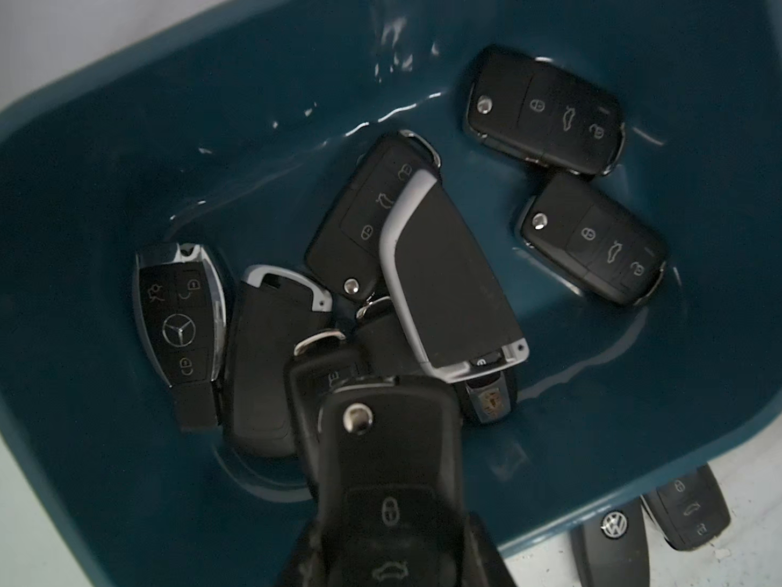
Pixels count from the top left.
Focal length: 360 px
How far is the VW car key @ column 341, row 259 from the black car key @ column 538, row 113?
9.3 centimetres
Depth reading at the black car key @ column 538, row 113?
14.1 centimetres
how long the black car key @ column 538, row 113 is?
6.7 centimetres
